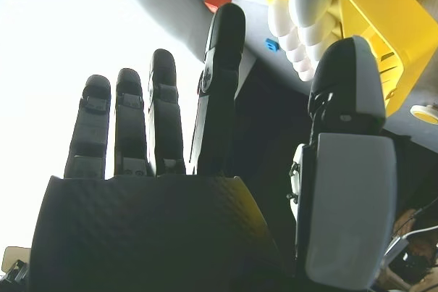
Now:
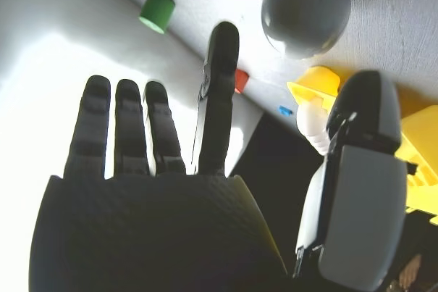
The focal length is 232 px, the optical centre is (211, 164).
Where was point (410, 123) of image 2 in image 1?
out of view
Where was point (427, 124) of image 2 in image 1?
out of view
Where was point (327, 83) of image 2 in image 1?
out of view
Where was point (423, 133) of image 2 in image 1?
out of view
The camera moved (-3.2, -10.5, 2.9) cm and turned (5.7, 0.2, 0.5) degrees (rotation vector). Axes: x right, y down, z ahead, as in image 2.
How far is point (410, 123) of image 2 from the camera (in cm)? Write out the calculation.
In image 1: out of view, so can't triangulate
Estimated depth ≈ 18.0 cm
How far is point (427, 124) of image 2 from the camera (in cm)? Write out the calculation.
In image 1: out of view, so can't triangulate
Estimated depth ≈ 17.9 cm
